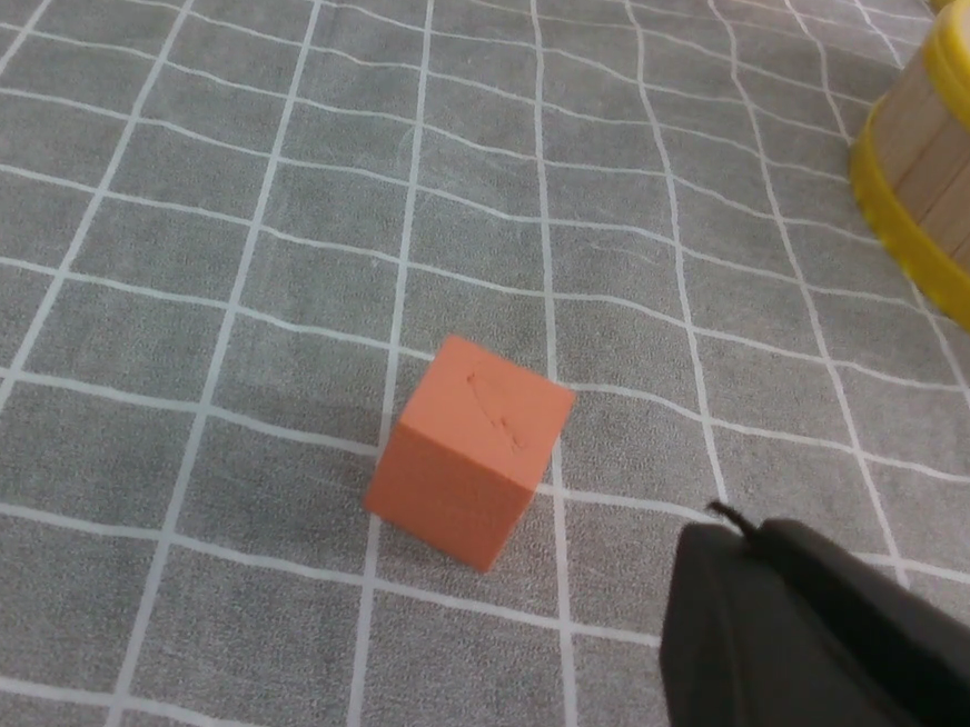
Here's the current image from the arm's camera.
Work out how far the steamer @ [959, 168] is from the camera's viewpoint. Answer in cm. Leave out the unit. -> 35.9
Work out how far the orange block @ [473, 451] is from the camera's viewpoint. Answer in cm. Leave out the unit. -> 22.5
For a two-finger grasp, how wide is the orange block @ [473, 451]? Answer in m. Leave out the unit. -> 0.034
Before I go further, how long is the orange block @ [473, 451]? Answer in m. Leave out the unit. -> 0.048
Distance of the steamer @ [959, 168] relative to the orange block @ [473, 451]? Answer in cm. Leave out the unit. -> 24.7
